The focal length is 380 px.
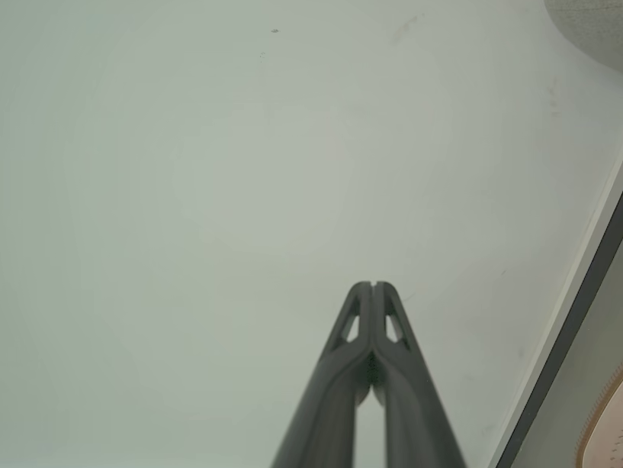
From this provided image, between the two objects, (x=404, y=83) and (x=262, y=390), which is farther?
(x=262, y=390)

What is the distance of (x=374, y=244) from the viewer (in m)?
0.630

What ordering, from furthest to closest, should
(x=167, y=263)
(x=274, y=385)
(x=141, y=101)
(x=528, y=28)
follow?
(x=274, y=385) > (x=167, y=263) > (x=141, y=101) > (x=528, y=28)

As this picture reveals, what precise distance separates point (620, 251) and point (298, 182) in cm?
57.5

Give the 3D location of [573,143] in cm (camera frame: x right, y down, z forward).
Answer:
(39.7, -14.3, 52.5)

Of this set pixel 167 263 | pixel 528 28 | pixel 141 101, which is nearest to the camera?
pixel 528 28

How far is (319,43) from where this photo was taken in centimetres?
51.0

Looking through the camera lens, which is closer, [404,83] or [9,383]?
[404,83]

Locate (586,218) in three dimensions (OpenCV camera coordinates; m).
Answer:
(0.468, -0.031, 0.575)

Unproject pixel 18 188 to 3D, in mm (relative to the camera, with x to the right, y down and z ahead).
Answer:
(-438, -66, 638)

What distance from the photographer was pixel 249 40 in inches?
20.38

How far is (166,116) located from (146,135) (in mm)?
43

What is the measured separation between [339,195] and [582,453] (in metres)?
0.522

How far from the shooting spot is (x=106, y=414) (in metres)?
0.868

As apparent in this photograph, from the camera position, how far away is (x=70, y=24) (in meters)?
0.531

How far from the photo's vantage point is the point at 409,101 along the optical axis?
0.527 meters

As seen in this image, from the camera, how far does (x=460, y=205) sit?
58.6cm

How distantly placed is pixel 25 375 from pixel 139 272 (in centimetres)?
38.9

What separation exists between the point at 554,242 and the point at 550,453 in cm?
50.5

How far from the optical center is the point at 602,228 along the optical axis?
0.566 metres

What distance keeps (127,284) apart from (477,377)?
0.716 meters

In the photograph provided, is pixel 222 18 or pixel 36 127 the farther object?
pixel 36 127

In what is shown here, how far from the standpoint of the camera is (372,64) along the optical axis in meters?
0.513
